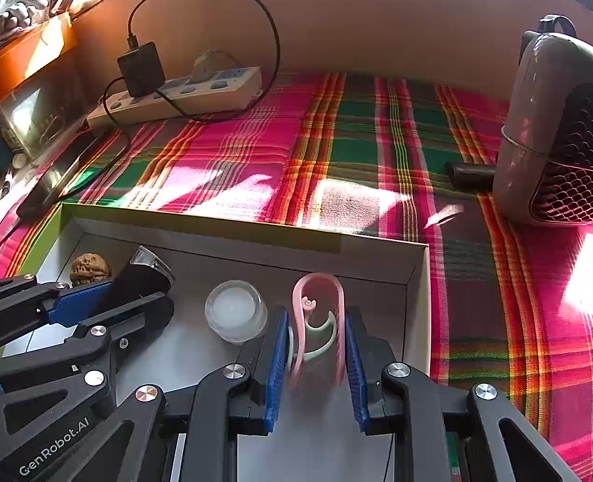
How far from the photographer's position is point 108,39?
1.070ft

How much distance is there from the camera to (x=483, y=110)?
262 millimetres

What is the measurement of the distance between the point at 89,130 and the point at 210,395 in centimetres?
41.6

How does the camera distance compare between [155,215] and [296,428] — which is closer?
[296,428]

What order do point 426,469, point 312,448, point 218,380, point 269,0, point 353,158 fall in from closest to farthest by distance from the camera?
1. point 426,469
2. point 218,380
3. point 312,448
4. point 353,158
5. point 269,0

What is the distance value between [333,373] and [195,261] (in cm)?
9.8

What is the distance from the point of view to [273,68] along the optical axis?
0.348 meters

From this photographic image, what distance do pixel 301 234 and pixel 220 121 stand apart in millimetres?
200

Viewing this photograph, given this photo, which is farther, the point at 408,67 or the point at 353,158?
the point at 408,67

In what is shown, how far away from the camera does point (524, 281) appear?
0.435ft

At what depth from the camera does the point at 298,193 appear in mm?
188

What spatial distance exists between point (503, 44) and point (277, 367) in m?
0.412

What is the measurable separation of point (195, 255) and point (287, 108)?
187 millimetres

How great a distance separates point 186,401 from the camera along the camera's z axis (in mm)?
70

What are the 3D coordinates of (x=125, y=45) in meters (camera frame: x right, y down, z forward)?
(-0.290, -0.324, 0.337)

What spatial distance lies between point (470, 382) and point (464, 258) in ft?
0.238

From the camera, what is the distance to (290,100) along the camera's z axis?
0.931 feet

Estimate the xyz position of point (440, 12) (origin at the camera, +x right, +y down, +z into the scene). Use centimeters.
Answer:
(16.5, -27.1, 23.0)

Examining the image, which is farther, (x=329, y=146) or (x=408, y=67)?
(x=408, y=67)

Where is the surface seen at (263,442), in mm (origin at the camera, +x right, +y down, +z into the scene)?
(-15, 86, 102)

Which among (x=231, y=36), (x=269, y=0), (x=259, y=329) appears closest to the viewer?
(x=259, y=329)

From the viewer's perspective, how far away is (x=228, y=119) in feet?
0.881

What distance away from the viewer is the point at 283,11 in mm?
282
